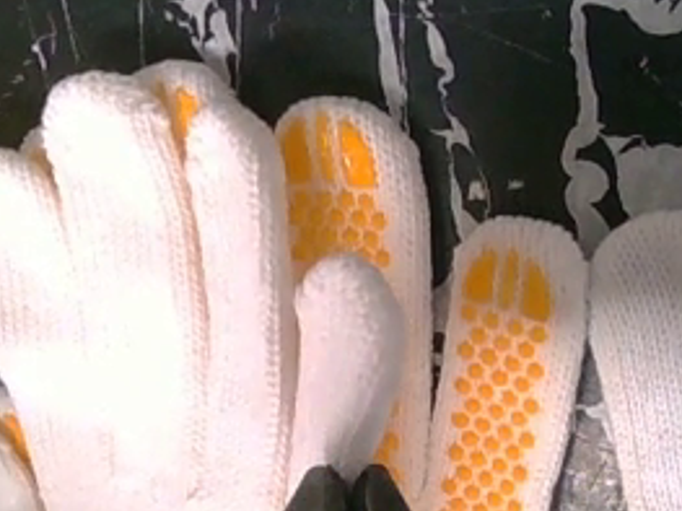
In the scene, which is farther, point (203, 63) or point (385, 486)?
point (203, 63)

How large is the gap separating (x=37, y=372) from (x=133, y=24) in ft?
0.246

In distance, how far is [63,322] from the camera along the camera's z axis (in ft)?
0.691

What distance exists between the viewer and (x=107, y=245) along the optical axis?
0.198 meters

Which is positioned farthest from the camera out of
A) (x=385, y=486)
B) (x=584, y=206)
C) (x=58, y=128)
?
(x=58, y=128)

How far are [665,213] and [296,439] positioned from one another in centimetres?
7.6

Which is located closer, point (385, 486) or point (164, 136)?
point (385, 486)

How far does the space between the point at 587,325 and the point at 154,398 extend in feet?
0.284

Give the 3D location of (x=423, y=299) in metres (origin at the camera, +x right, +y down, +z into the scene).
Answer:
(0.015, 0.008, 0.179)

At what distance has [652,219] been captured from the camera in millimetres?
160

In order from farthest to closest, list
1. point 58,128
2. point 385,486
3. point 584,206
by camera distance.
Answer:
point 58,128 → point 584,206 → point 385,486

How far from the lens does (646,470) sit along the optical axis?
17.0 centimetres

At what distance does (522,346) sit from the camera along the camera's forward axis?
174 mm

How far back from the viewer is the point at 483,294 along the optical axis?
17.5 cm

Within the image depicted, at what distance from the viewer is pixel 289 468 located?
0.188 metres

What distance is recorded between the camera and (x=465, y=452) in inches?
7.23

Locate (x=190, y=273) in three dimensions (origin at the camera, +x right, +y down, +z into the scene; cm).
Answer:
(-2.8, 0.4, 19.2)

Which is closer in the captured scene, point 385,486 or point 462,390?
point 385,486

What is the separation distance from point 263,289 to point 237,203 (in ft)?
0.052

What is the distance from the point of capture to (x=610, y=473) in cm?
17.9

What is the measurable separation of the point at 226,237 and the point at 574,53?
0.223 feet

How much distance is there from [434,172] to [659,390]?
2.11 inches

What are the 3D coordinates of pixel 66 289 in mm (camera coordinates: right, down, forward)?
(-56, 7, 208)
